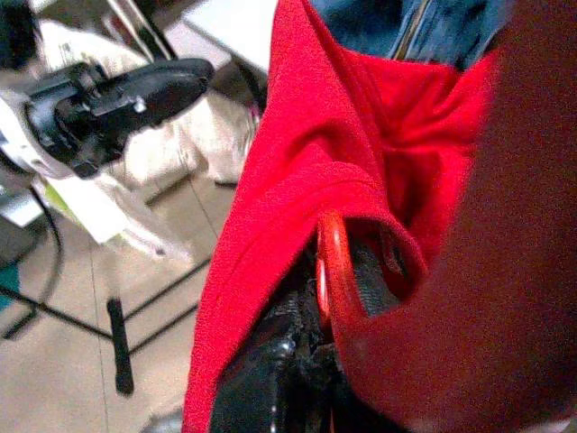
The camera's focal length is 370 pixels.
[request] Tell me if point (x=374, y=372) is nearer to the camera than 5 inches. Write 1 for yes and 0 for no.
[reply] 1
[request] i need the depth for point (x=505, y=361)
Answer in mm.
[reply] 81 millimeters
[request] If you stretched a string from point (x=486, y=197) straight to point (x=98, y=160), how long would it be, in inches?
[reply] 9.1 inches
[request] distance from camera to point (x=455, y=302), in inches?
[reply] 3.1 inches
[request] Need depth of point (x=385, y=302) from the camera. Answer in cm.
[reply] 7.8 centimeters
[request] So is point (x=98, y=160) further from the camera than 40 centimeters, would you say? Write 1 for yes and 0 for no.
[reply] 0
